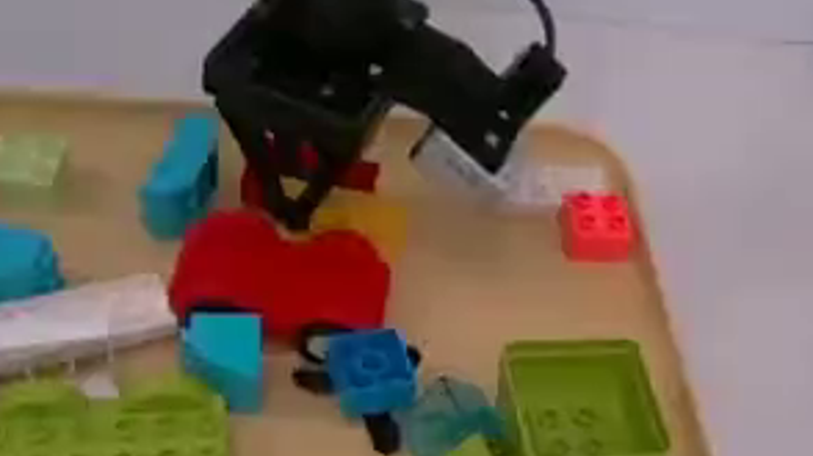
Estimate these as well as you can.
If this photo were rotated 90 degrees clockwise, would the block at 219,341 end up nearer the bottom or top?
top
Would the block at 219,341 be on the left or right hand side of a person looking over the camera's shoulder?
left
